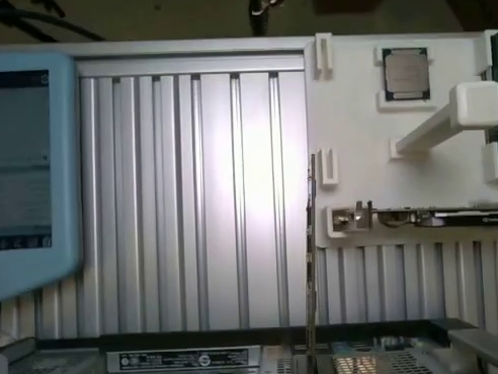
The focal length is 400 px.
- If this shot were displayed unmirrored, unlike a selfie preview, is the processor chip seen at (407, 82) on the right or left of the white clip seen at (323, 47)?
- Right
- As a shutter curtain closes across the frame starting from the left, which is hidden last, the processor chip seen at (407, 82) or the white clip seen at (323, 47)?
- The processor chip
